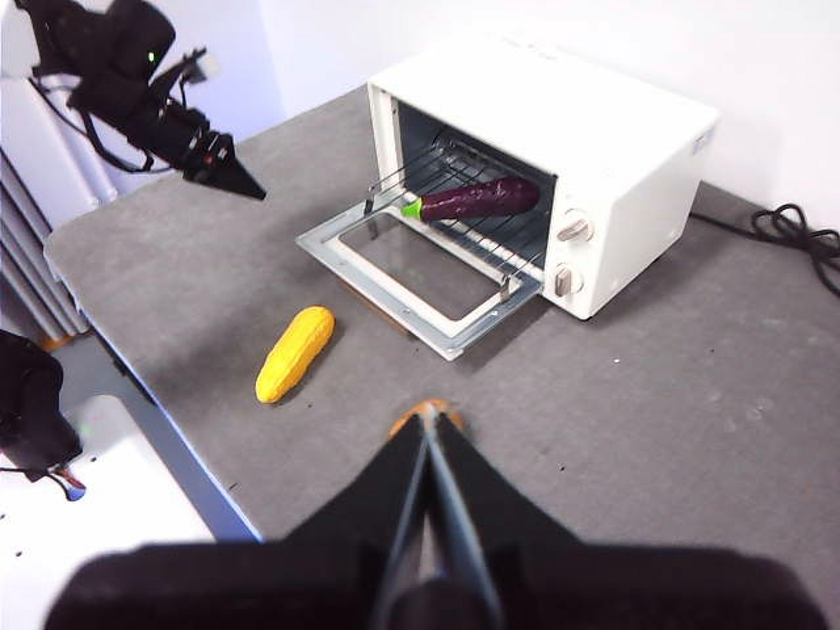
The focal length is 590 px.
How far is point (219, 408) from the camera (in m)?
0.657
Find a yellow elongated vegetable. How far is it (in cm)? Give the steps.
Location: (310, 328)
Edges: (260, 400), (325, 308)
Span in the image = √((325 - 260)² + (400 - 308)²) = 113 px
Actual span ≈ 13.1 cm
Distance from the camera = focal length × actual span / span in the image = 590 × 13.1 / 113 = 68.4 cm
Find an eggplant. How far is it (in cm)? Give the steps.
Location: (505, 196)
Edges: (406, 216), (536, 190)
Span in the image = √((536 - 406)² + (216 - 190)²) = 133 px
Actual span ≈ 16.1 cm
Distance from the camera = focal length × actual span / span in the image = 590 × 16.1 / 133 = 71.4 cm
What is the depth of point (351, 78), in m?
1.393
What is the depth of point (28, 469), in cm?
60.1
